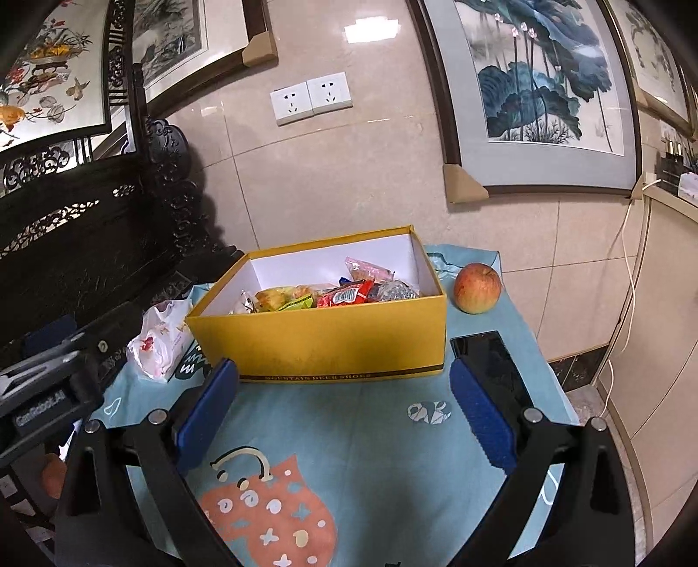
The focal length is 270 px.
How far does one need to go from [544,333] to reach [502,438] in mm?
895

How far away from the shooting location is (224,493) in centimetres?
20.4

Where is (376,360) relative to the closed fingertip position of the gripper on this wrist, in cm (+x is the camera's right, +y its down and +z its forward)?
(3.4, 5.1, 17.6)

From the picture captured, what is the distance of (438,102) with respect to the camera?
42.9 centimetres

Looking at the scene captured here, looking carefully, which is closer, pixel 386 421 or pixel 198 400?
pixel 198 400

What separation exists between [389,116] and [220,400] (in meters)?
0.580

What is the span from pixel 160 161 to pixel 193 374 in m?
0.499

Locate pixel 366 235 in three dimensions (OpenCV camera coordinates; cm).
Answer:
(3.5, -8.7, 46.3)

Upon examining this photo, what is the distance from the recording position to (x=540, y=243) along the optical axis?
567 millimetres

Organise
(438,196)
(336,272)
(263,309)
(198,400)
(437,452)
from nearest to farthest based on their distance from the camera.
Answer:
1. (198,400)
2. (437,452)
3. (263,309)
4. (336,272)
5. (438,196)

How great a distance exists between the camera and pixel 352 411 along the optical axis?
11.45 inches

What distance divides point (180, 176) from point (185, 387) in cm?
46.0

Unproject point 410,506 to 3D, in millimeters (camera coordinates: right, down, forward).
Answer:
(58, 198, 175)

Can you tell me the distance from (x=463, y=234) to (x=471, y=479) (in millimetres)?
535

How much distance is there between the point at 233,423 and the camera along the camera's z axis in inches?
11.58

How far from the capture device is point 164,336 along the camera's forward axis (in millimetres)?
409

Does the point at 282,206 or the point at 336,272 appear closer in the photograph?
the point at 336,272

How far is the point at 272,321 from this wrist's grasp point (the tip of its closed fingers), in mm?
180

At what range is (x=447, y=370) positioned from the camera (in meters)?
0.314

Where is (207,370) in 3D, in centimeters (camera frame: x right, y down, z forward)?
(-23.3, 14.1, 39.2)

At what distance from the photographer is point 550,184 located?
46.4 centimetres

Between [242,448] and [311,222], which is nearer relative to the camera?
[242,448]

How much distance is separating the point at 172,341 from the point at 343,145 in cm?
52.3

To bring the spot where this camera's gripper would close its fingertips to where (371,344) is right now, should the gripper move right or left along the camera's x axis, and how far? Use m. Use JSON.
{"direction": "right", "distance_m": 0.027}

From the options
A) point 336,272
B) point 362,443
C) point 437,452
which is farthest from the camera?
point 336,272

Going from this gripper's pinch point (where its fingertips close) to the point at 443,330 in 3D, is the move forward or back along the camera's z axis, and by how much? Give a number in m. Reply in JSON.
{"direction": "forward", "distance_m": 0.146}

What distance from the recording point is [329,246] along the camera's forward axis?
0.481 metres
